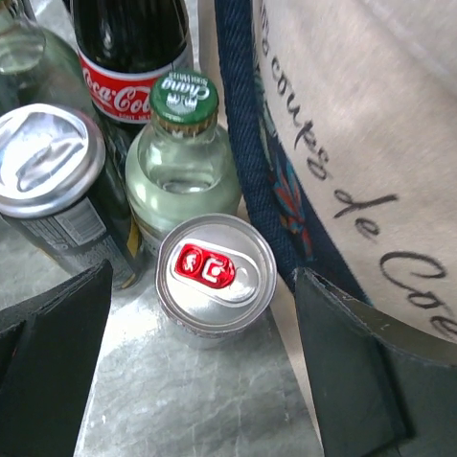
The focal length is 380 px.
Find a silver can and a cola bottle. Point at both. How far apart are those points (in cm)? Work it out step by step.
Silver can: at (216, 272), depth ~ 15.8 cm
Cola bottle: at (133, 39), depth ~ 16.4 cm
Gap across the image ~ 10.8 cm
Depth gap = 16.4 - 15.8 = 0.6 cm
Straight-line distance = sqrt(gap across the image**2 + depth gap**2) = sqrt(10.8**2 + 0.6**2) = 10.8 cm
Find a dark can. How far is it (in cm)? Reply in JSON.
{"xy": [41, 169], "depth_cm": 15.0}
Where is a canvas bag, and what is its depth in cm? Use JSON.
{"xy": [386, 184], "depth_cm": 10.1}
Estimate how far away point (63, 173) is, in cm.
15.0
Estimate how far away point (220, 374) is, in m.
0.269
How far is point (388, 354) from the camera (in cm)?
6.8
